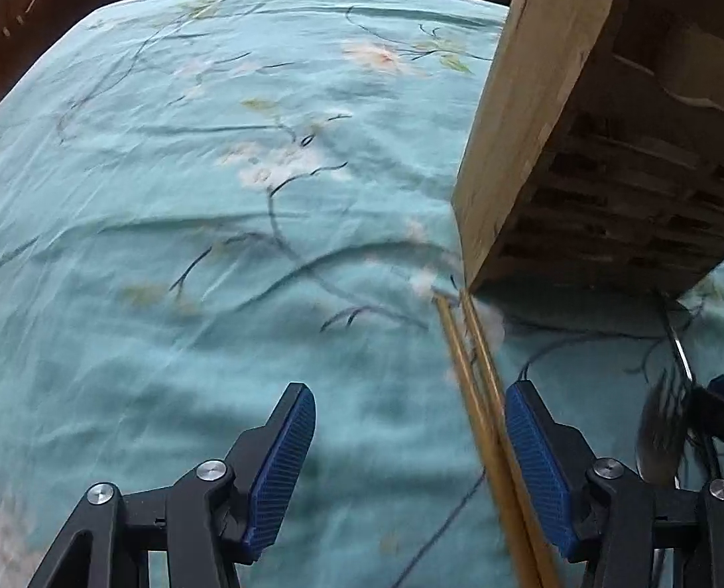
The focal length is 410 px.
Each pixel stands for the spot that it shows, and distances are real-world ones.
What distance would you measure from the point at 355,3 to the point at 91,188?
12.12 inches

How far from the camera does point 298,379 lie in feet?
0.491

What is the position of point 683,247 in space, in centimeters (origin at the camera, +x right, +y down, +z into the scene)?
(14.6, -2.1, 14.6)

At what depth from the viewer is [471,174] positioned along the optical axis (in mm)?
178

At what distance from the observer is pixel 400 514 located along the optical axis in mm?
127

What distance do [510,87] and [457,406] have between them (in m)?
0.122

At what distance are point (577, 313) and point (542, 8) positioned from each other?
0.135m

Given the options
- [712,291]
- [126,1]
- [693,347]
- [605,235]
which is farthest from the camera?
[126,1]

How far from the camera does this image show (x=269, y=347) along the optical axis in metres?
0.155

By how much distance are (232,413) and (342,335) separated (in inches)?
2.05

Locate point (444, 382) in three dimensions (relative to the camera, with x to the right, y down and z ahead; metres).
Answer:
(0.031, 0.034, 0.153)

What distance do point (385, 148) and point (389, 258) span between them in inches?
3.04

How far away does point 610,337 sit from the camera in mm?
170

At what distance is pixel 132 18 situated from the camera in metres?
0.308

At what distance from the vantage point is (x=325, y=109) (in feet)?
0.771

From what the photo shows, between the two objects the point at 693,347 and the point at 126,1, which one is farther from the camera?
the point at 126,1

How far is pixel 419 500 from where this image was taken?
0.130 meters

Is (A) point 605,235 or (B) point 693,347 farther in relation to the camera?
(B) point 693,347

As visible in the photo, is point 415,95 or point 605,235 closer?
point 605,235

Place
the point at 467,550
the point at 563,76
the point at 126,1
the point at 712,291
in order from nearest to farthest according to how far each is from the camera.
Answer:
the point at 563,76
the point at 467,550
the point at 712,291
the point at 126,1

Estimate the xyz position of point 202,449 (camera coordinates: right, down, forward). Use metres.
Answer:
(-0.058, 0.055, 0.132)

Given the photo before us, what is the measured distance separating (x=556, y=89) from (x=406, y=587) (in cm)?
16.5

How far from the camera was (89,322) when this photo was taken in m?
0.150
